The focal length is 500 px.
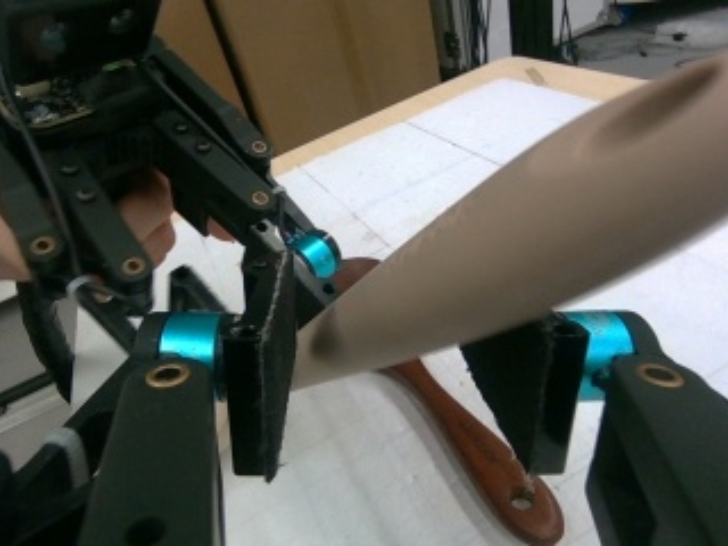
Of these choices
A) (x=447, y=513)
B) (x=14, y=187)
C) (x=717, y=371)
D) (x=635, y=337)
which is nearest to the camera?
(x=635, y=337)

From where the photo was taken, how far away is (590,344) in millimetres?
80

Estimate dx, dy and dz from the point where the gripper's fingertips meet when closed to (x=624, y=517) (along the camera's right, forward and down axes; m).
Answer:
(0.035, -0.042, 0.028)

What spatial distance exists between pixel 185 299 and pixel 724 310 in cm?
26.4

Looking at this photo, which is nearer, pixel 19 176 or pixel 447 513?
pixel 19 176

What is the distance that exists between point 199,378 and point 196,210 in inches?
4.59

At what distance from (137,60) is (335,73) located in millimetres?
1779

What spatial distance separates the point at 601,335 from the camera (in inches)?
3.18

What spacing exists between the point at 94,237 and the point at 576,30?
2631 millimetres

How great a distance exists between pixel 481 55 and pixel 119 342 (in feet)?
4.396

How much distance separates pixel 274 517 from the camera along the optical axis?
227 mm

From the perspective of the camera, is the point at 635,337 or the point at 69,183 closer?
the point at 635,337

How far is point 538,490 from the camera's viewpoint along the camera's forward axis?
19.9 centimetres

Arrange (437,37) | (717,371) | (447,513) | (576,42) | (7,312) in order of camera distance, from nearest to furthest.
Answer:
(447,513)
(717,371)
(7,312)
(437,37)
(576,42)

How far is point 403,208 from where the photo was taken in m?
0.410

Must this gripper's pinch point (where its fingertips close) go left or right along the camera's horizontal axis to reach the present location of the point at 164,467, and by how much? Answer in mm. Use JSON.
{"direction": "left", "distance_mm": 22}

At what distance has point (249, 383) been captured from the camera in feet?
0.241

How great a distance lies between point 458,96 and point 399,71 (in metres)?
1.463

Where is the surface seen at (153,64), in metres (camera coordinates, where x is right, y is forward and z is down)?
(-0.070, 0.160, -0.070)

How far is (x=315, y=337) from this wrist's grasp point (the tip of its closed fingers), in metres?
0.023

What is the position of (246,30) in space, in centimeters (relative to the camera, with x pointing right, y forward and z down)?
(-39.1, 161.6, -80.7)

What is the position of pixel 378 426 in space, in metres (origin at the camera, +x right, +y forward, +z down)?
(0.007, 0.253, 0.078)

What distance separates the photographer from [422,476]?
22.7 centimetres

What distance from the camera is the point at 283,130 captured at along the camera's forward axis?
5.978ft

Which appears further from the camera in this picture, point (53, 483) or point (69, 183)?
point (69, 183)

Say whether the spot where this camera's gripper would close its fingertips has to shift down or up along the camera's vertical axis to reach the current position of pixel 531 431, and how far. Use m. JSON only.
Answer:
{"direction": "down", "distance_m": 0.020}

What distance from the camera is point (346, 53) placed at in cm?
179.2
